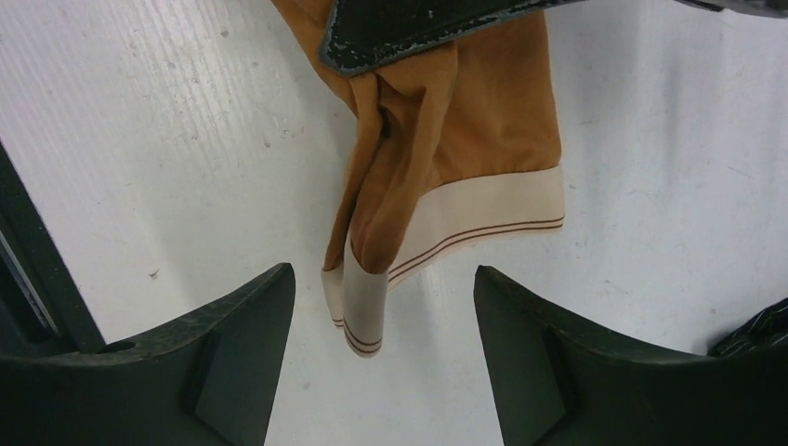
The left/right gap between the gripper fingers and the fabric at 453,176 measures 36mm right.
The forward distance from the fingertips along the gripper's pointing direction to the fabric at 453,176 is 74mm.
